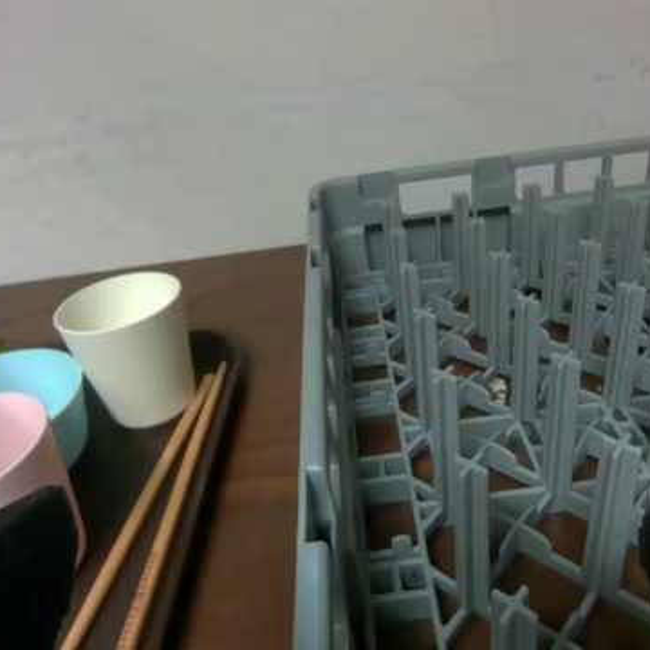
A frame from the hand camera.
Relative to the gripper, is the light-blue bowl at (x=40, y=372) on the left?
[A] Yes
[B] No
[A] Yes
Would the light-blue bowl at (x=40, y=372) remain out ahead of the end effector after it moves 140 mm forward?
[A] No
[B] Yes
[B] Yes
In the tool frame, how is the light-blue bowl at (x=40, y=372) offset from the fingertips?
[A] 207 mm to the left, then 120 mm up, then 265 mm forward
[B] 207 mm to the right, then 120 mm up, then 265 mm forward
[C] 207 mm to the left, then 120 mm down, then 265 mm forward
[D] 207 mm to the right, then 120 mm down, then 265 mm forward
[C] 207 mm to the left, then 120 mm down, then 265 mm forward
